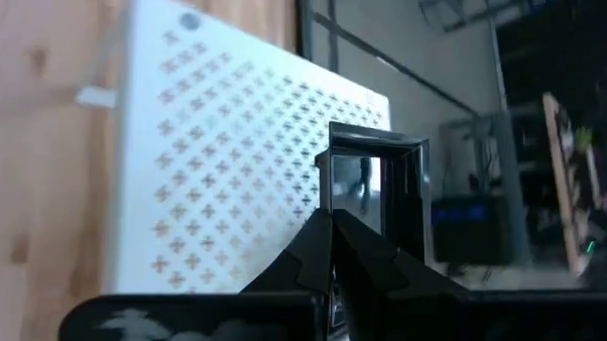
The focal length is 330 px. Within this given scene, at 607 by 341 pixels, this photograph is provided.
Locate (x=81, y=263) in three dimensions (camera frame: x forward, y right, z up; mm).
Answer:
(256, -173, -73)

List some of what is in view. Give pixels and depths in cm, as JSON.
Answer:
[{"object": "small matte black square plate", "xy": [379, 193], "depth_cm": 13.4}]

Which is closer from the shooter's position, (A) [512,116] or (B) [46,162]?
(B) [46,162]

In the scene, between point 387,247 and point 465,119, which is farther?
point 465,119

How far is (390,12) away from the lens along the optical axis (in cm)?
258.1

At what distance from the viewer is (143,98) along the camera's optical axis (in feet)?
0.51

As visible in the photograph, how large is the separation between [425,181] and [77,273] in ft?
0.87

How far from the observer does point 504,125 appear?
8.818 ft

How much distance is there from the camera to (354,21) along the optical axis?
2194 millimetres

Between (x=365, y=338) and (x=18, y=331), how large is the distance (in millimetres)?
271

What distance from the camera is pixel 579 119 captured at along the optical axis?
9.798 feet

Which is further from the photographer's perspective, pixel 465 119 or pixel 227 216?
pixel 465 119

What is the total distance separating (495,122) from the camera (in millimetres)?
2775

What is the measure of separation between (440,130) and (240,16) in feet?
9.47

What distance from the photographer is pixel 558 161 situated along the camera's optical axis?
231.2 cm

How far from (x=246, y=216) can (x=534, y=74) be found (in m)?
4.43

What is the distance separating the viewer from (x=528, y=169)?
8.280 feet

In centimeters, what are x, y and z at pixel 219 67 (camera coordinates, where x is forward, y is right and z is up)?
(18.7, -4.8, 5.9)
